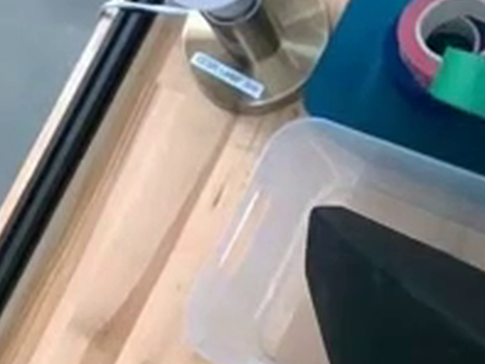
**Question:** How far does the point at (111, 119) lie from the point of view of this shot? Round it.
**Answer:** About 57 cm.

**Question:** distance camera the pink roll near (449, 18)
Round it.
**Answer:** It's roughly 47 cm from the lens.

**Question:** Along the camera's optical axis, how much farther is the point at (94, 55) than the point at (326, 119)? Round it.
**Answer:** Estimated 10 cm.

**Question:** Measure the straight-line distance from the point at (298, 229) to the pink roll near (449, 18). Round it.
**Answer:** Around 15 cm, point to point.

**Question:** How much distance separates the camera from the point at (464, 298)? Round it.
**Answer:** Depth: 8 cm.

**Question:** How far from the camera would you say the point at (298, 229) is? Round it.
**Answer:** 51 cm from the camera.

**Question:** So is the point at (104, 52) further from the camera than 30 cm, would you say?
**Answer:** yes

